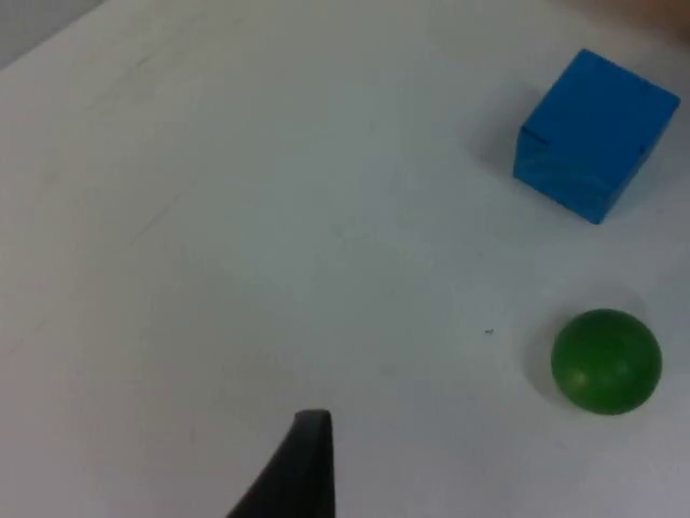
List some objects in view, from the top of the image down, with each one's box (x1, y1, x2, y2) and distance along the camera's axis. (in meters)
1. blue cube: [513, 50, 680, 223], 0.283 m
2. green ball: [551, 309, 662, 414], 0.270 m

